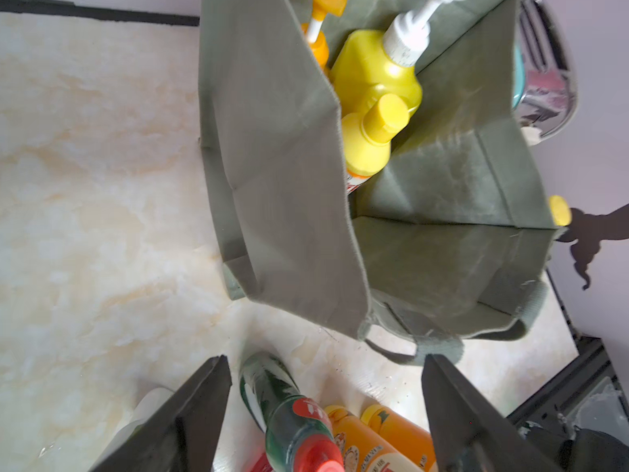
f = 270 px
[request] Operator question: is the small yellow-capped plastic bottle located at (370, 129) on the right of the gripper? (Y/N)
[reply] Y
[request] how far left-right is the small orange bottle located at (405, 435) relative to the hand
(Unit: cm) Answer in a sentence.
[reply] The left/right gap between the gripper fingers and the small orange bottle located at (405, 435) measures 9.0 cm right.
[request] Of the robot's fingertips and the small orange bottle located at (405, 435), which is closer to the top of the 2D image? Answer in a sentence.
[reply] The robot's fingertips are nearer the top of the 2D image than the small orange bottle located at (405, 435).
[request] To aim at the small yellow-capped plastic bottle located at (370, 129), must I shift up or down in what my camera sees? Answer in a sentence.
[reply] To line up on the small yellow-capped plastic bottle located at (370, 129), the camera view shows the gripper should go up.
